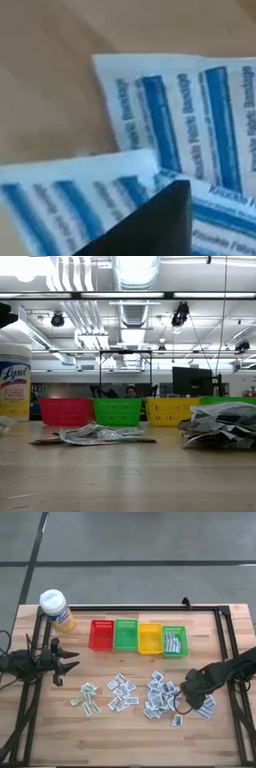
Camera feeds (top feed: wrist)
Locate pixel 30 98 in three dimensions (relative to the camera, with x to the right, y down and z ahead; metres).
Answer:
(-0.027, -0.009, 0.140)

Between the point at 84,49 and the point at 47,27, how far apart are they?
11mm

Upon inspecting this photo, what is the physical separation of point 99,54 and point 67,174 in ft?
0.13

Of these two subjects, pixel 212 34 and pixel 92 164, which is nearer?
pixel 212 34

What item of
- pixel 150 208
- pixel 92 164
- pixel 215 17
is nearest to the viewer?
pixel 150 208

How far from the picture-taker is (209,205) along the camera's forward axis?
0.15 meters

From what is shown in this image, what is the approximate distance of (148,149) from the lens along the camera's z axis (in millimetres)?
141

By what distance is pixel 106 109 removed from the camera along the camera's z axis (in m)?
0.14

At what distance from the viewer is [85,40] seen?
13.0cm

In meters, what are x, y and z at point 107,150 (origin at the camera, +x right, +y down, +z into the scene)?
(-0.005, 0.007, 0.144)

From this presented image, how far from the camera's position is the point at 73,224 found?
158mm

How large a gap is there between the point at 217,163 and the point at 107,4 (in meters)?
0.06

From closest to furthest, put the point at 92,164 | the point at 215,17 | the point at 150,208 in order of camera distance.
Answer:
the point at 150,208 → the point at 215,17 → the point at 92,164

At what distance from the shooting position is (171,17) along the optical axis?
12.3 centimetres

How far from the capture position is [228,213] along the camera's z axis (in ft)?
0.48

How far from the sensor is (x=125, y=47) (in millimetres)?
129

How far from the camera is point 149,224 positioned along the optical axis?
0.266 feet

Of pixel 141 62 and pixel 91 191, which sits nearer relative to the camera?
pixel 141 62

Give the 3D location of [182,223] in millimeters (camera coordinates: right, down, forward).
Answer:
(11, 19, 91)

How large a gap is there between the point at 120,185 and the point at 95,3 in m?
0.06

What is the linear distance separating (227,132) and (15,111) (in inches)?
2.44

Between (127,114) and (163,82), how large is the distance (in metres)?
0.01

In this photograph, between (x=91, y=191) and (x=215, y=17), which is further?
(x=91, y=191)
